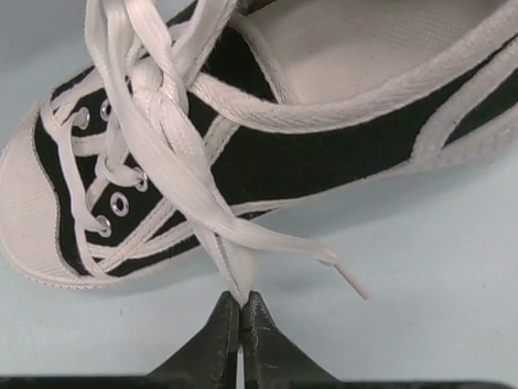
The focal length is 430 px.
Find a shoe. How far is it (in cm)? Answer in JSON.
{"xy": [251, 108], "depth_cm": 10.5}
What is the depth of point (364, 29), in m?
0.137
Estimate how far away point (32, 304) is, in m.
0.254
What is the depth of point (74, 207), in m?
0.161
